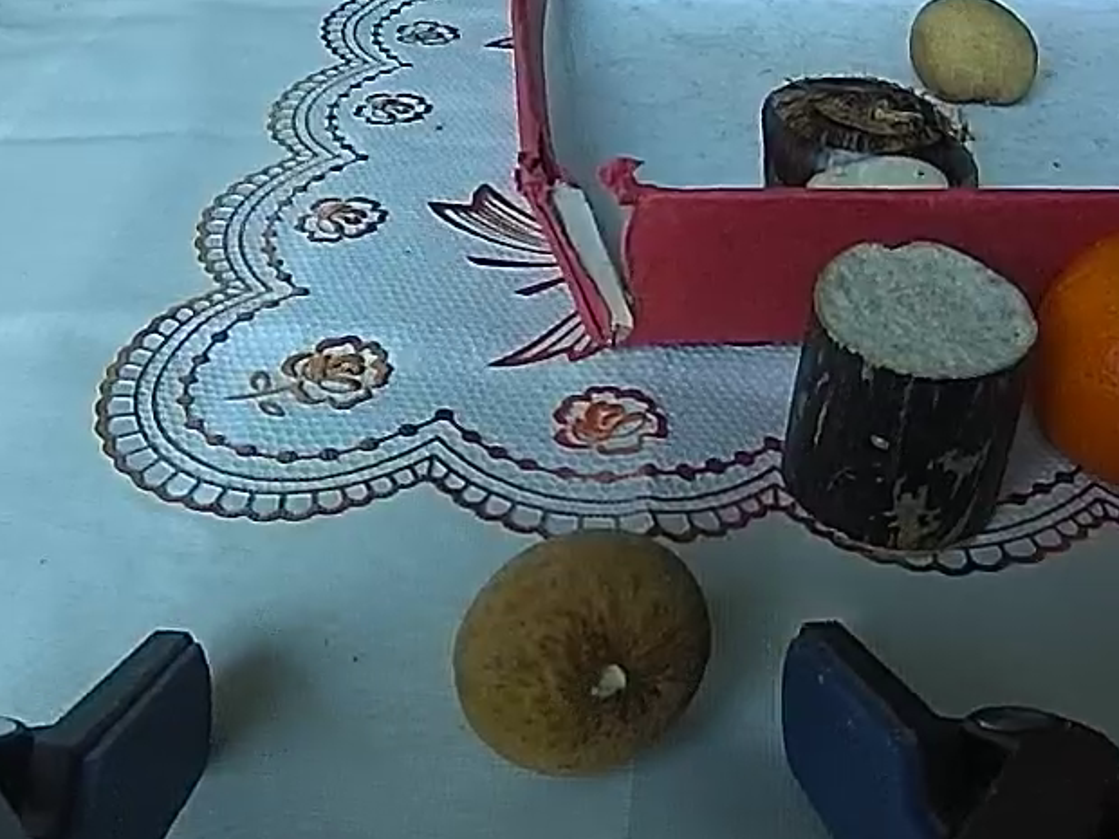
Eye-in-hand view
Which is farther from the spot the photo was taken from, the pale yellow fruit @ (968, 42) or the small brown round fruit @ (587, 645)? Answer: The pale yellow fruit
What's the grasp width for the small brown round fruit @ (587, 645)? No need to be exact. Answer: Roughly 3 cm
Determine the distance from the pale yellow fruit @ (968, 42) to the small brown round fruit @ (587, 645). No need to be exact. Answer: Roughly 21 cm
